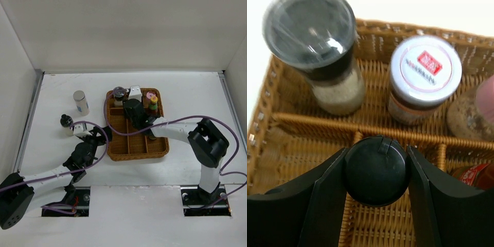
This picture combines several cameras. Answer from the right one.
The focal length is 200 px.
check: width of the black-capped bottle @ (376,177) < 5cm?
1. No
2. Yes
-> 2
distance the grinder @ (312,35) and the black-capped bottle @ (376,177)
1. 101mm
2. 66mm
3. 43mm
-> 1
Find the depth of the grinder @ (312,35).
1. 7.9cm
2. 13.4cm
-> 2
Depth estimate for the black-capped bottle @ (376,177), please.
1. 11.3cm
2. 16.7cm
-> 1
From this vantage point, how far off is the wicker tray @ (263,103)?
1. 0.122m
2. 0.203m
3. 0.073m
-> 2
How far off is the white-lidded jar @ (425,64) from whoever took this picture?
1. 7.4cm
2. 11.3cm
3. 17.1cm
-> 3
